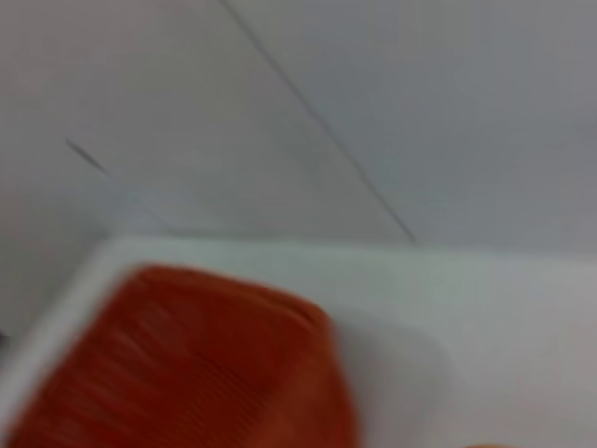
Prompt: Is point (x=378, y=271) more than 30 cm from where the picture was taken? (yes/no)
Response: yes

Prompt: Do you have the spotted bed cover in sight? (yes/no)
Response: no

